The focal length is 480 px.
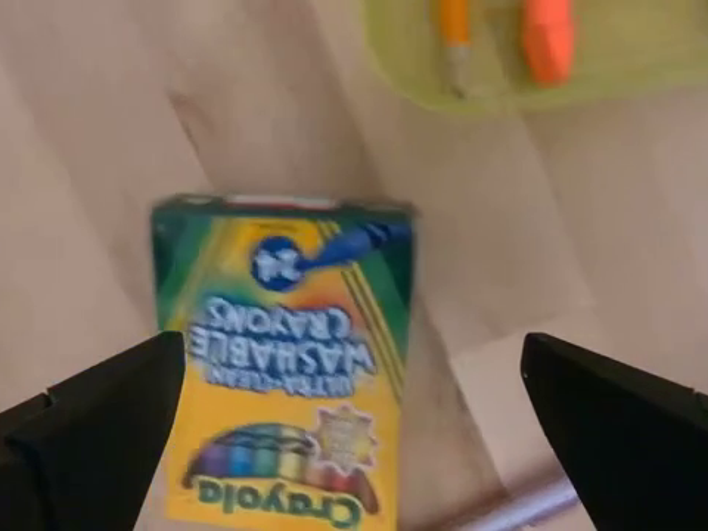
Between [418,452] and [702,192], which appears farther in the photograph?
[418,452]

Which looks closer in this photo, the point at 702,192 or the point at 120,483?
the point at 120,483

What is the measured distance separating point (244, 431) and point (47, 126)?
11.9cm

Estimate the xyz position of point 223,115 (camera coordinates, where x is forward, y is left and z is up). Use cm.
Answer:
(14.5, 4.1, 4.6)

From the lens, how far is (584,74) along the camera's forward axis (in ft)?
0.435

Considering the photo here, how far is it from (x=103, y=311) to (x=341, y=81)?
0.114 meters

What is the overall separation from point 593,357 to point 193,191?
0.120 m

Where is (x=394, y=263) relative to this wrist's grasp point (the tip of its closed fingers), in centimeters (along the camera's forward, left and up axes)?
(1.6, -0.9, 2.0)

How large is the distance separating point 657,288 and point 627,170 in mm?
36

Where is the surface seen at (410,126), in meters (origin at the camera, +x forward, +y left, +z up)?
(0.141, -0.016, 0.041)

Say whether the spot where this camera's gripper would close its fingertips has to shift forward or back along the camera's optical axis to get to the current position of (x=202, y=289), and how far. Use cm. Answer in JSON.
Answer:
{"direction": "forward", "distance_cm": 2.1}

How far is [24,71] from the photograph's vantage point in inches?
5.78

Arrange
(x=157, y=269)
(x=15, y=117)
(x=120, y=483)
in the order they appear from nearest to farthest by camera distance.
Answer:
1. (x=120, y=483)
2. (x=157, y=269)
3. (x=15, y=117)

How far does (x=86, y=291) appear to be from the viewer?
0.534 ft

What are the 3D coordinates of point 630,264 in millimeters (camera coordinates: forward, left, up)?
(145, -80, 0)

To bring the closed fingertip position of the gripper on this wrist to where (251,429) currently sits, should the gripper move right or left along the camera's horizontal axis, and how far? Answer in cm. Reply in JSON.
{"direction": "left", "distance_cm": 3.2}

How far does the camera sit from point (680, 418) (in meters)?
0.070

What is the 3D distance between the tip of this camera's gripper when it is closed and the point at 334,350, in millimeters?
24

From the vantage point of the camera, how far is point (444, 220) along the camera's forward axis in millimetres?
146

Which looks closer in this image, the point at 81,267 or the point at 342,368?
the point at 342,368

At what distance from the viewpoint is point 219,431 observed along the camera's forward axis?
0.461ft

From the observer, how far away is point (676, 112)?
134 millimetres

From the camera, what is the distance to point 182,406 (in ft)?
0.458

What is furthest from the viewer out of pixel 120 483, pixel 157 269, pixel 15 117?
pixel 15 117

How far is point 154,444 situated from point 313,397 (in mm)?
56

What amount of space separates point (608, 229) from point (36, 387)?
208 millimetres

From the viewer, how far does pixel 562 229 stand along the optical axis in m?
0.144
